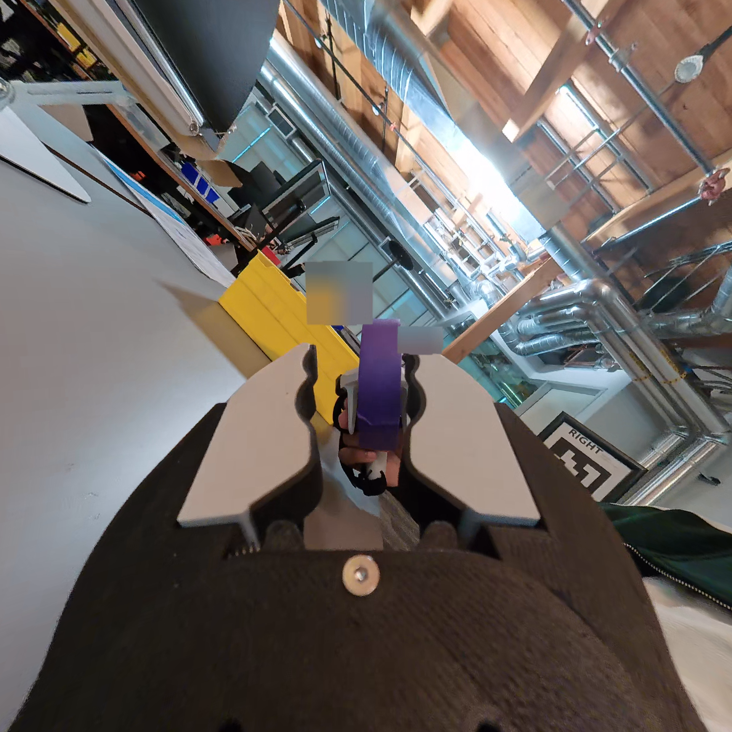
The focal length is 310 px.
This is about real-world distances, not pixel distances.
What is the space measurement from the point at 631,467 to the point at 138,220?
4.100ft

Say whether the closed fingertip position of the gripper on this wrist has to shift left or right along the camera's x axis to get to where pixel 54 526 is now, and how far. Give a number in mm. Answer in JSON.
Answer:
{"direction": "left", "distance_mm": 104}

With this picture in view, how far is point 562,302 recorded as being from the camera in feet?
8.91

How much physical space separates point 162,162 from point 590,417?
152.31 inches

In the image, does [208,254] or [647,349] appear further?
[647,349]

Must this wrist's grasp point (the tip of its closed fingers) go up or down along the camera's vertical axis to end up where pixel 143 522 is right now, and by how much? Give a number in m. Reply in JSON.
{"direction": "down", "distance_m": 0.041}

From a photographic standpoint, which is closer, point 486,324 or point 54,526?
point 54,526

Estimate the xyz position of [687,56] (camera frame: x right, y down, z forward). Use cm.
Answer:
(191.3, -184.5, 182.9)

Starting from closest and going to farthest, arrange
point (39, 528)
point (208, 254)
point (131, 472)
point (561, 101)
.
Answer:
point (39, 528) < point (131, 472) < point (208, 254) < point (561, 101)

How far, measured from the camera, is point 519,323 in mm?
4120

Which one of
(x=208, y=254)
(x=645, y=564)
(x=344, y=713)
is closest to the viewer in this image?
(x=344, y=713)

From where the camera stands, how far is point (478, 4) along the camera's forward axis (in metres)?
2.52

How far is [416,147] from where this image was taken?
4464mm

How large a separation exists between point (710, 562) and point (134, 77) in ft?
2.31

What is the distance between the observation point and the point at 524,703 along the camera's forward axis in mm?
38

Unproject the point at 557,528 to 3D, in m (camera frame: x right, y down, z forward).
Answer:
(0.038, 0.032, 0.060)

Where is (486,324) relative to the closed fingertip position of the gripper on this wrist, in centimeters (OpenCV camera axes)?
(120.5, -40.4, 292.8)

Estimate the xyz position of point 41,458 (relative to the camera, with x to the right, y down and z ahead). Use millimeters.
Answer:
(-122, 35, 116)

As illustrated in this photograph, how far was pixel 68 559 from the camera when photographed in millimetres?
101

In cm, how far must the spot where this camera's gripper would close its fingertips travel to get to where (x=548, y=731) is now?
12.2

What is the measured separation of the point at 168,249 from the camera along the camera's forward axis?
1.539ft

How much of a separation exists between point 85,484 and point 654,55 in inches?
130.27

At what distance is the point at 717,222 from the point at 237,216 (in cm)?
483.0

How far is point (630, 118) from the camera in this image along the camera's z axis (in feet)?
7.32

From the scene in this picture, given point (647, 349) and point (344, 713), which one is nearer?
point (344, 713)

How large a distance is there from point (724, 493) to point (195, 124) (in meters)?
3.51

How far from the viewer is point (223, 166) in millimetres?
2320
